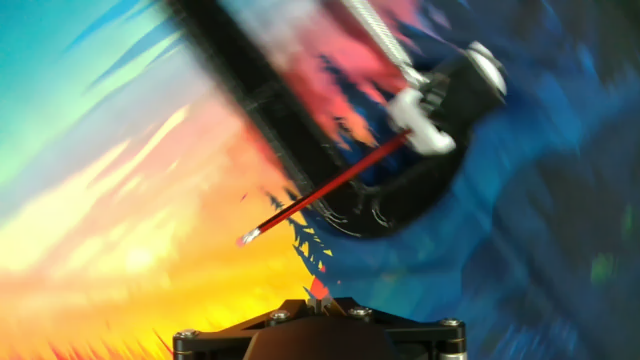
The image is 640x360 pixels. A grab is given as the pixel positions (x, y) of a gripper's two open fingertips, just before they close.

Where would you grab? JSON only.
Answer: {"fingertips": [[416, 66], [469, 154]]}

